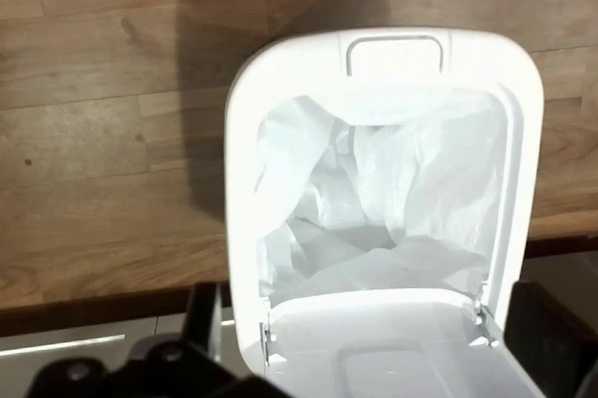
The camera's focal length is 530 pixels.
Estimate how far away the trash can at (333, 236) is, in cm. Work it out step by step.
Physical span ≈ 31.7 cm
Edges: (228, 242), (527, 225)
Apparent span = √((527 - 228)² + (242 - 225)²) = 299 px
Distance = focal length × physical span / apparent span = 530 × 31.7 / 299 = 56.2 cm
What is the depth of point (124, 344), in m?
0.988
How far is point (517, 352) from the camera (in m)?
0.155
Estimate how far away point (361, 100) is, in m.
0.543
